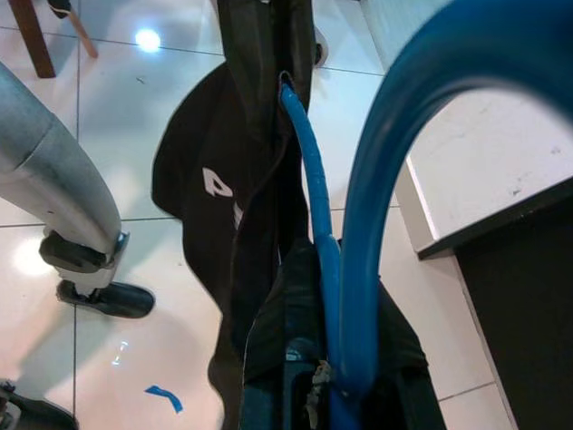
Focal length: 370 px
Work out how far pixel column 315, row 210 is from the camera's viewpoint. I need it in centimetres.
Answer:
9.4 cm.
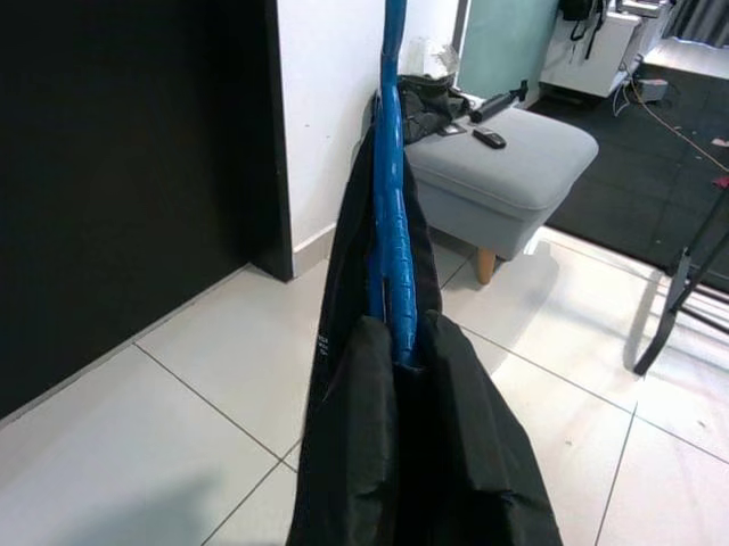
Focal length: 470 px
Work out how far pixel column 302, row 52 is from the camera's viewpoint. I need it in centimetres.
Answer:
93.5 cm.
